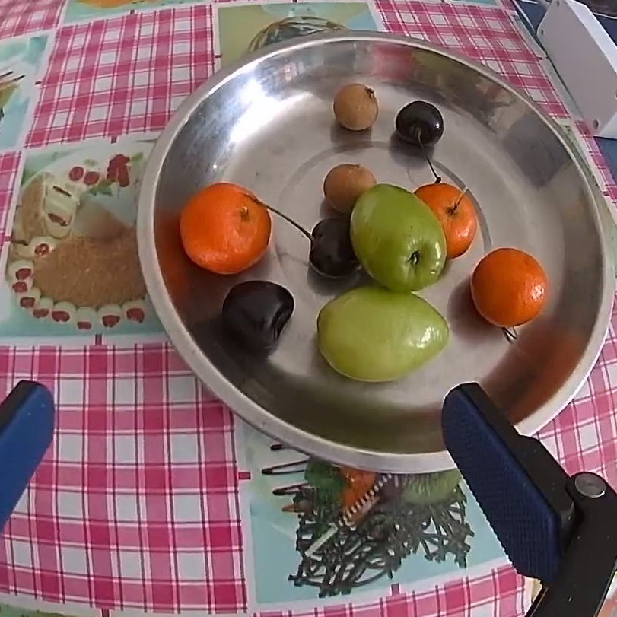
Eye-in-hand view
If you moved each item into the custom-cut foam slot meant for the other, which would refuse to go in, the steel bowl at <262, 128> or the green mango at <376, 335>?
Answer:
the steel bowl
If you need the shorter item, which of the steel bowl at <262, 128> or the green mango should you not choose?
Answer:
the steel bowl
